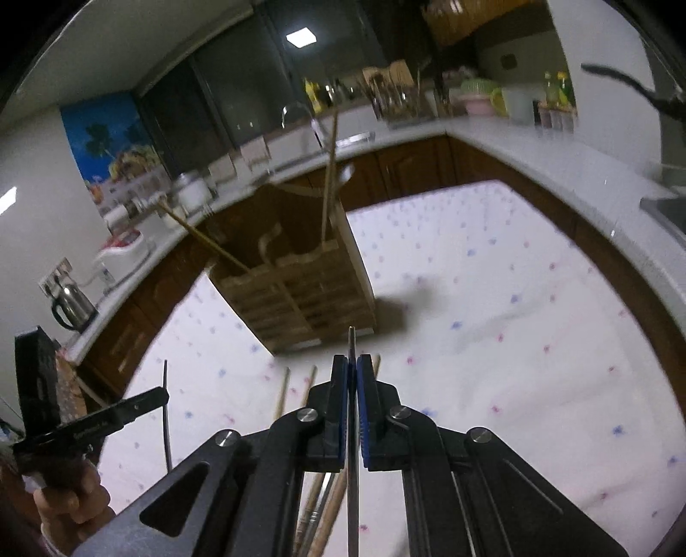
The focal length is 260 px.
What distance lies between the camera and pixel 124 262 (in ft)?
3.022

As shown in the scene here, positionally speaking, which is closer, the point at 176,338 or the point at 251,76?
the point at 176,338

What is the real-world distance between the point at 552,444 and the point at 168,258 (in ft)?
4.866

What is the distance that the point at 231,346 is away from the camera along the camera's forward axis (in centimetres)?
36.3

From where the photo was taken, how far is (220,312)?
451 millimetres

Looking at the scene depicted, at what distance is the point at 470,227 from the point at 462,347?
0.231 meters

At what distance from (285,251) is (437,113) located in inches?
62.90

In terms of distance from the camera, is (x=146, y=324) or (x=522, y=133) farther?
(x=146, y=324)

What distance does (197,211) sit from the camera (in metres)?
1.512

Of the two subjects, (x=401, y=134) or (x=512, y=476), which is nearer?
(x=512, y=476)

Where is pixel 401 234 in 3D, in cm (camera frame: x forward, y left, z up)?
(43.6, -8.9, 10.2)

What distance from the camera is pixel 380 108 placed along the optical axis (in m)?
1.226

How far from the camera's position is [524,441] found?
5.71 inches

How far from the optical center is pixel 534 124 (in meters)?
0.659

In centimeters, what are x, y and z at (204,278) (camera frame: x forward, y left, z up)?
(61.6, 37.4, 4.1)

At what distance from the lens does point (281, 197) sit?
0.856 ft

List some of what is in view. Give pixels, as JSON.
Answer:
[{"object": "kettle", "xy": [71, 302]}]

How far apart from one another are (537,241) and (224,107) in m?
2.250
